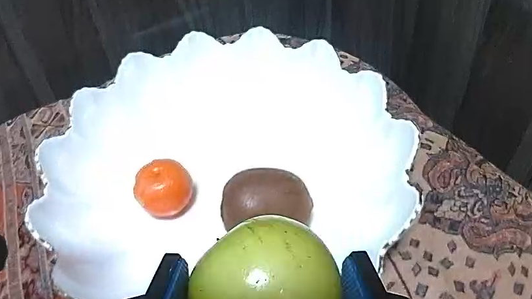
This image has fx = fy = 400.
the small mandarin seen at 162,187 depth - 29 cm
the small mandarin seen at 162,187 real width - 5 cm
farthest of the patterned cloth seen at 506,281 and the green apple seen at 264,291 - The patterned cloth
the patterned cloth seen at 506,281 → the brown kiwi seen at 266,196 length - 19 cm
